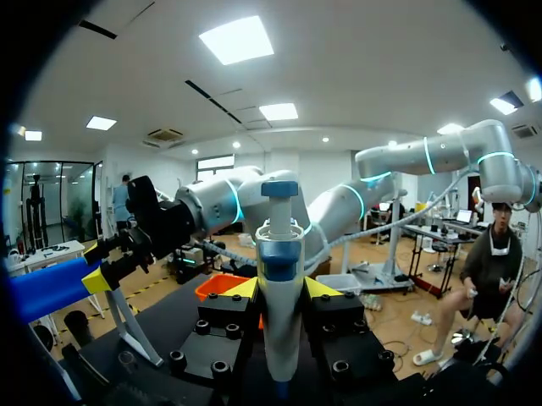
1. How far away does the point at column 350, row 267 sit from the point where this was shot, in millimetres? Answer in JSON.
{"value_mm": 2301}
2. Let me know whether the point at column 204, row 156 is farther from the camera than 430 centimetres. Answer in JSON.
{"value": true}
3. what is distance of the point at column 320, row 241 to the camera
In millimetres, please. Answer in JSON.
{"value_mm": 271}
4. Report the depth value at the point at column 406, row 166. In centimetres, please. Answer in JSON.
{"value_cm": 37.7}
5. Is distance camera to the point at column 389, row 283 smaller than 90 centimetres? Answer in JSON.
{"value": false}
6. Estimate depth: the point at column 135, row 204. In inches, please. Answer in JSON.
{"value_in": 7.1}
